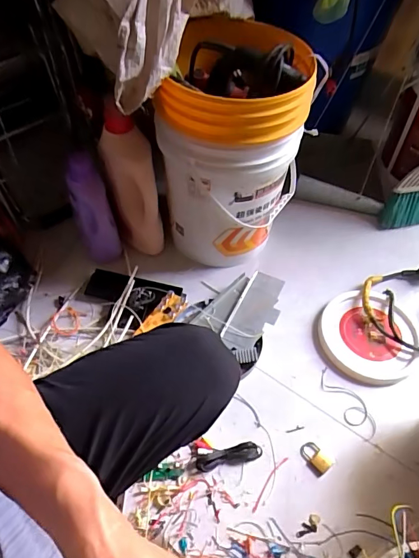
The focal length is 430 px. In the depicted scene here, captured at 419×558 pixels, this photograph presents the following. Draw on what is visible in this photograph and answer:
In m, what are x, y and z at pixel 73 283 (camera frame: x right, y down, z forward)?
(-0.318, 0.011, 1.002)

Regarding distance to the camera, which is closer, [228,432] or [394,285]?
[228,432]

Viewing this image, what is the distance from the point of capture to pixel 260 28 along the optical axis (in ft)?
2.72

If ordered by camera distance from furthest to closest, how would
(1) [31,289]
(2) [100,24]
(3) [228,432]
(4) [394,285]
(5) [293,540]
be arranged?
1. (4) [394,285]
2. (1) [31,289]
3. (3) [228,432]
4. (5) [293,540]
5. (2) [100,24]

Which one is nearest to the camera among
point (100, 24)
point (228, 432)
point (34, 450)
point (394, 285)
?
point (34, 450)

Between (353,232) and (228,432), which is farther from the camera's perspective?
(353,232)

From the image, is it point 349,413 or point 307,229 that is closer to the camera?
point 349,413

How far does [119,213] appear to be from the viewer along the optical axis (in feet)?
3.31

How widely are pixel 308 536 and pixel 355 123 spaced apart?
3.666ft

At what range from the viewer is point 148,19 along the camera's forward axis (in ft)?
2.23

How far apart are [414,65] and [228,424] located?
40.90 inches

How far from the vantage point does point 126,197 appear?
3.151 feet

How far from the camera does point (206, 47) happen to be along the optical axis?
75.4 centimetres

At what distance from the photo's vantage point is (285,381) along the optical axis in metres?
0.91

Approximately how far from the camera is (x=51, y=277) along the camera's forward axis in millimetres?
1005

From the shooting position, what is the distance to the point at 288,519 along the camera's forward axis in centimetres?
74.5

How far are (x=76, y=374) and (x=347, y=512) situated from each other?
558 mm

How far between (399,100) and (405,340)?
629mm

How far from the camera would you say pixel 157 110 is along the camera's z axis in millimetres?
790

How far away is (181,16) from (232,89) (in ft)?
0.77

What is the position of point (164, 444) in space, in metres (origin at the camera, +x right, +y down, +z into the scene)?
(-0.050, 0.188, 0.484)

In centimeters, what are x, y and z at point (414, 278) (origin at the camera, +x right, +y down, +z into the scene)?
(51.5, -0.2, 107.4)

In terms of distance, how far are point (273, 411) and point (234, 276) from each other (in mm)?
331
